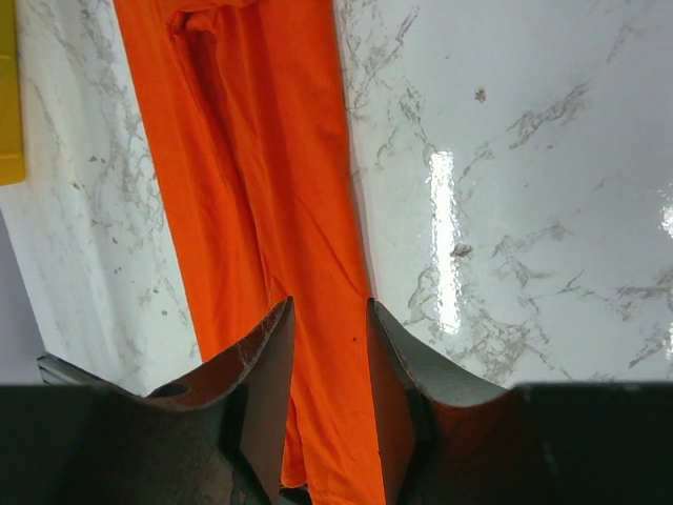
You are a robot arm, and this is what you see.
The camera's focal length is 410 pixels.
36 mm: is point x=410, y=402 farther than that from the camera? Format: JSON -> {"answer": true}
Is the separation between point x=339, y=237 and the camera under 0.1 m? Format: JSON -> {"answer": false}
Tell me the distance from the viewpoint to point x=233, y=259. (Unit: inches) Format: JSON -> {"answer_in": 13.3}
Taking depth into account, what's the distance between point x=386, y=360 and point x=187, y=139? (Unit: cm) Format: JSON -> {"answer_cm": 28.4}
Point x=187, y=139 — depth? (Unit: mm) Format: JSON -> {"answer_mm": 323}
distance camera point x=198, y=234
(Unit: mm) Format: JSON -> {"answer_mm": 353}
